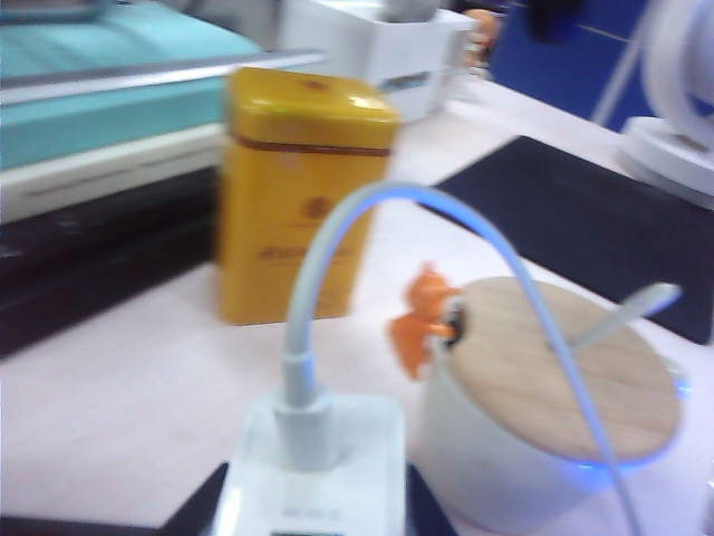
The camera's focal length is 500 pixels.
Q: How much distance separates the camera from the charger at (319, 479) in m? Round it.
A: 0.09 meters
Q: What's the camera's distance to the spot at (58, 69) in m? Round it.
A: 0.30 meters
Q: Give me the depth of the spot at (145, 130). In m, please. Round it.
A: 0.31 meters
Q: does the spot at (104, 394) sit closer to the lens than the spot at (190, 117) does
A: yes
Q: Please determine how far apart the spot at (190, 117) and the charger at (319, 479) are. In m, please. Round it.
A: 0.30 meters
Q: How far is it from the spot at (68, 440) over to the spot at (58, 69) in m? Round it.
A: 0.21 meters
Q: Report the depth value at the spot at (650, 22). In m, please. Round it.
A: 2.12 meters
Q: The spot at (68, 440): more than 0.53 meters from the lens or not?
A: no
